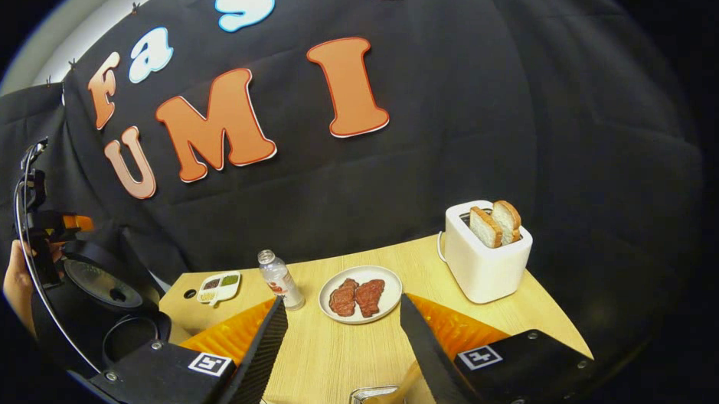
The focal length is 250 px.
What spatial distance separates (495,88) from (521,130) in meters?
0.17

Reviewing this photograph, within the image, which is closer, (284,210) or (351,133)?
(351,133)

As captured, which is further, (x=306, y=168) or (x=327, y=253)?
(x=327, y=253)

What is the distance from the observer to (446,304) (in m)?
0.47

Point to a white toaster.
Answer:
[486, 255]

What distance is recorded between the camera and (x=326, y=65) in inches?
21.35

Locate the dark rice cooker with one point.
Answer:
(129, 333)

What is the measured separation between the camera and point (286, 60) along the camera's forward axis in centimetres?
52.5

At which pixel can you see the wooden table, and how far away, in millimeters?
(518, 308), 377 millimeters

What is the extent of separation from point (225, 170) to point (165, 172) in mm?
249

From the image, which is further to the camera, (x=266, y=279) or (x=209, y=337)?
(x=266, y=279)

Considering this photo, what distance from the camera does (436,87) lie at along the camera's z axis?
0.58 metres

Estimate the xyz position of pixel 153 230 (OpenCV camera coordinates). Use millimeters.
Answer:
(-830, 148, 731)

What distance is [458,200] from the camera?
2.418 ft

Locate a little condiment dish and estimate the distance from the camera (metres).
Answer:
(219, 286), 0.649 metres

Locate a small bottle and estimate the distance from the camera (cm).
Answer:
(279,282), 49.1 cm

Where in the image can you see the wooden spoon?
(397, 393)

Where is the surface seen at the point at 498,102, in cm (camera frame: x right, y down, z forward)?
(42.7, -32.8, 59.2)

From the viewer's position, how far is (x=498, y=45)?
50.3 cm

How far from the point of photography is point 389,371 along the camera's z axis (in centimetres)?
33.4

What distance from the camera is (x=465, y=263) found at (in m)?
0.45

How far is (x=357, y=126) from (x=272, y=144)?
23.9 cm

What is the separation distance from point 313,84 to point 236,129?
25.8cm
